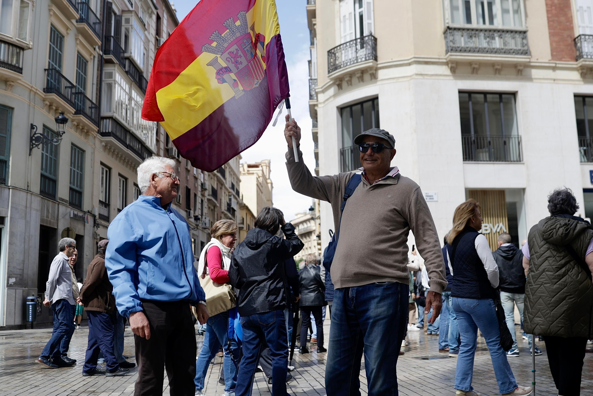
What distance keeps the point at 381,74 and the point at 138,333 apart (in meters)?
18.9

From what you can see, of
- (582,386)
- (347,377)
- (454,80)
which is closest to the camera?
(347,377)

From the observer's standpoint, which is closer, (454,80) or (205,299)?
(205,299)

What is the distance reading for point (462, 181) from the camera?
69.3ft

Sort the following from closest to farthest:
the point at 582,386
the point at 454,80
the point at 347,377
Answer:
the point at 347,377, the point at 582,386, the point at 454,80

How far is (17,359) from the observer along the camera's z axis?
11626 mm

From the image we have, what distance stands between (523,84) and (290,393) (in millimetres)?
17885

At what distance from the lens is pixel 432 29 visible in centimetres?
2184

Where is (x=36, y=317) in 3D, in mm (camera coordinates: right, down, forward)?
(-8955, 4124, 22331)

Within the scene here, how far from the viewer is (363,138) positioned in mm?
4216

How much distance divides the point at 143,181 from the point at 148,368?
1.31m

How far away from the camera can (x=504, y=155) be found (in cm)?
2188

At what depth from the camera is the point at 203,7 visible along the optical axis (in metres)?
5.91

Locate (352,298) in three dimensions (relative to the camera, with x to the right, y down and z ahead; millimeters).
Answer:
(354, 630, 4010)

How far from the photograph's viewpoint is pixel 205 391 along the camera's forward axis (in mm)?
7473

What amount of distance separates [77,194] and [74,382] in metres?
20.6

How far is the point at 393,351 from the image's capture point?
3873 mm

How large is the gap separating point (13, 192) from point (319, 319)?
46.3 feet

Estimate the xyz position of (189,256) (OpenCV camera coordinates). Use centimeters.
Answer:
(-74, 40, 447)

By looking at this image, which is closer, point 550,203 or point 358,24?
point 550,203

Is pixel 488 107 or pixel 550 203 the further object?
pixel 488 107

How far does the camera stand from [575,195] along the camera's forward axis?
2258cm

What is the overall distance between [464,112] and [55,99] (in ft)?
49.7
